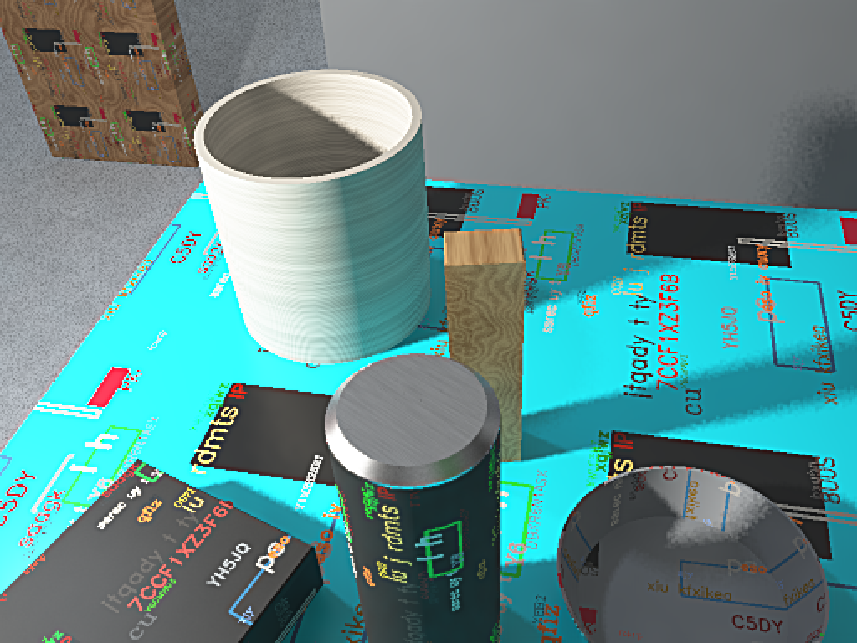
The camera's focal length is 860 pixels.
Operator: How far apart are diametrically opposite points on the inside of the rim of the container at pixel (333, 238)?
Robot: About 0.103 m.
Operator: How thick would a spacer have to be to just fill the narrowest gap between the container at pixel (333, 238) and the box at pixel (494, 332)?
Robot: About 0.067 m.
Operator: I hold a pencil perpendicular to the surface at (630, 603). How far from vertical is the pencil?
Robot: About 0 deg.
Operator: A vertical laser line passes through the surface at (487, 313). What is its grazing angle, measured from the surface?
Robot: About 0 deg.
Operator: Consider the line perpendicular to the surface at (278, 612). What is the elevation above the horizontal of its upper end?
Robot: About 0 deg.
